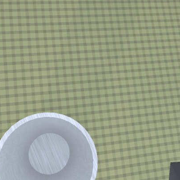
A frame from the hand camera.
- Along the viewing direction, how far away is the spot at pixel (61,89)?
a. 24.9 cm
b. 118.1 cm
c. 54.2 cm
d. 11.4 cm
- a
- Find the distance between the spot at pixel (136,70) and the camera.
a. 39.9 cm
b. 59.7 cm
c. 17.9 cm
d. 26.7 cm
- d
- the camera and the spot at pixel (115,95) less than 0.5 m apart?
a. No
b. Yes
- b
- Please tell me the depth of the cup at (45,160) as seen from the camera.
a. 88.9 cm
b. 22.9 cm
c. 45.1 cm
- b
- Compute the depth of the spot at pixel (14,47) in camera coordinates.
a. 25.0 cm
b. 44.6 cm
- a
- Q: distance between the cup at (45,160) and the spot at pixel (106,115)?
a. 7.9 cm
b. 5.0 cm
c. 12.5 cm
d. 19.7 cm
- a
